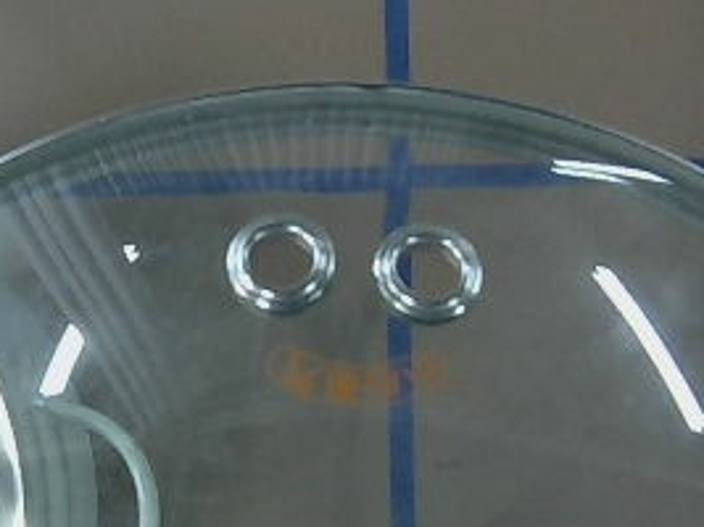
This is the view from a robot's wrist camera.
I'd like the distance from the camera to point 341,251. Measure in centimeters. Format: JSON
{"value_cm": 23}
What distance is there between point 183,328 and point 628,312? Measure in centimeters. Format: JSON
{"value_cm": 8}
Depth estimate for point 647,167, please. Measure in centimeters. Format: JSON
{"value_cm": 21}
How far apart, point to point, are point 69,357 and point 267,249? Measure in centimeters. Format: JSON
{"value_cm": 4}
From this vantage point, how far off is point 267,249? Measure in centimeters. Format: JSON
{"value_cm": 23}
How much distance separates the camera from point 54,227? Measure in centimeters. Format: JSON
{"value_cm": 22}
